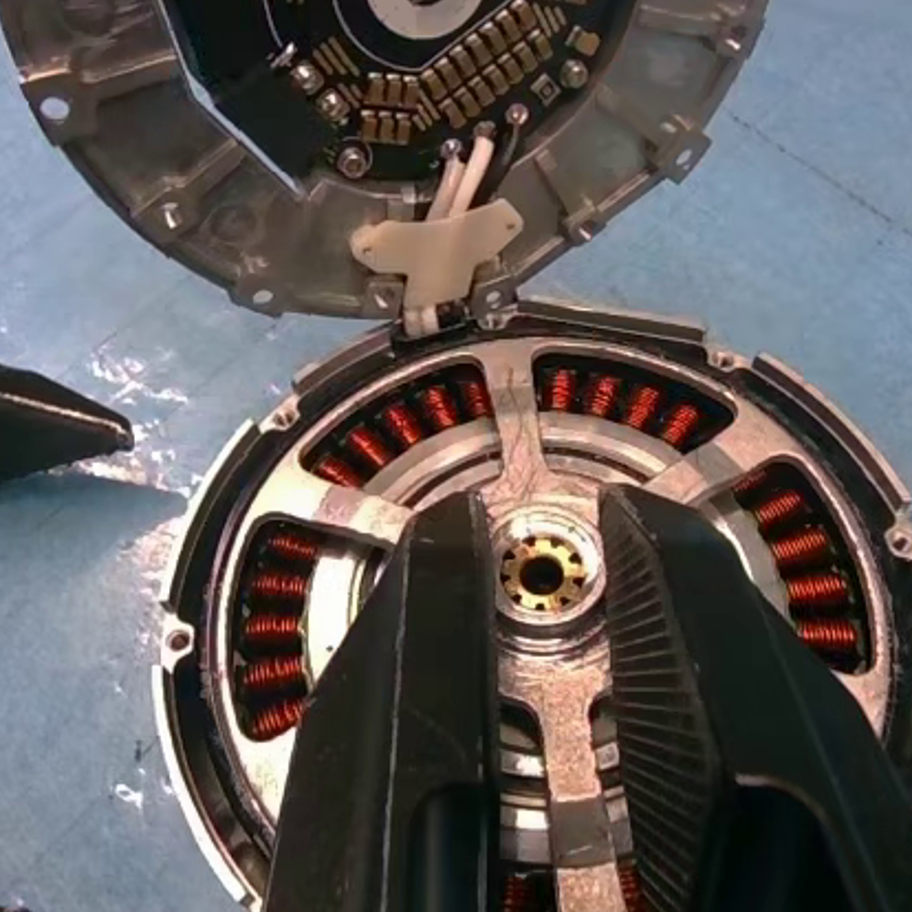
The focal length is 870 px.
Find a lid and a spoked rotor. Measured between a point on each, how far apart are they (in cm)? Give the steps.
Lid: at (410, 23), depth ≈ 10.3 cm
Spoked rotor: at (507, 430), depth ≈ 11.7 cm
Gap in the image plane ≈ 5.1 cm
Depth gap = 11.7 - 10.3 = 1.4 cm
Total distance = √(gap in the image plane² + depth gap²) = √(5.1² + 1.4²) = 5.3 cm
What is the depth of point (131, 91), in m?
0.096
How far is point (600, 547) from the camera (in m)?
0.107
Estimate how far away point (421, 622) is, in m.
0.073
